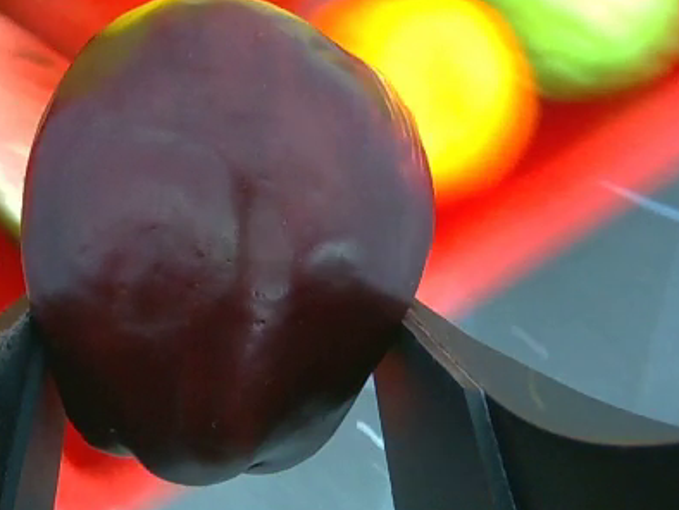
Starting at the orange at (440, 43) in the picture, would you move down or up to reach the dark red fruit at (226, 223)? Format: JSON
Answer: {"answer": "down"}
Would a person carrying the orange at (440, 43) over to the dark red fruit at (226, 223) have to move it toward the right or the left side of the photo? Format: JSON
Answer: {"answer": "left"}
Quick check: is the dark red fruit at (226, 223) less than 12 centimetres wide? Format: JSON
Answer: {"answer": true}
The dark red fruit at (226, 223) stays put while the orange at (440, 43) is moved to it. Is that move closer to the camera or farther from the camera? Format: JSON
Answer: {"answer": "closer"}
